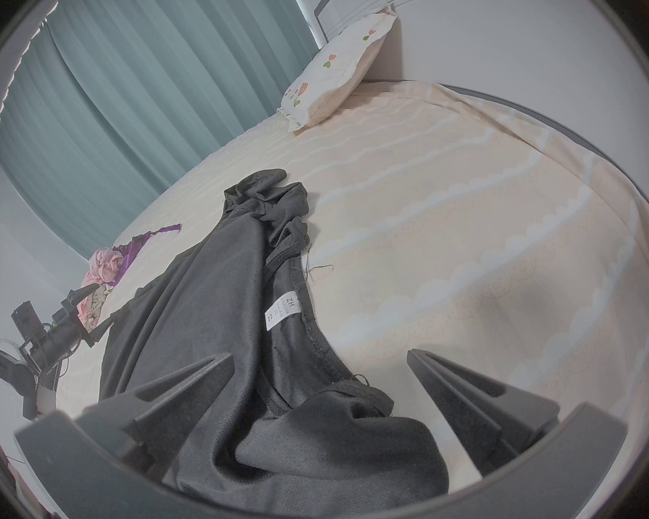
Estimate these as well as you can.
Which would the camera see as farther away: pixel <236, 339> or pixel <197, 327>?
pixel <197, 327>
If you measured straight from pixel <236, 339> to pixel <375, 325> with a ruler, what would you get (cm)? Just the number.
10.7
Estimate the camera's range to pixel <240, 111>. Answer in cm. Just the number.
105.1
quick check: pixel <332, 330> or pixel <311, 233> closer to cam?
pixel <332, 330>
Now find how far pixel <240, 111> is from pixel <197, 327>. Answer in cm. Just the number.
148.9
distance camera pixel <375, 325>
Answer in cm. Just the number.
12.1
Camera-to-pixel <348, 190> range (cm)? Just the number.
21.7
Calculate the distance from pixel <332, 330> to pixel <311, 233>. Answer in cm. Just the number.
10.2
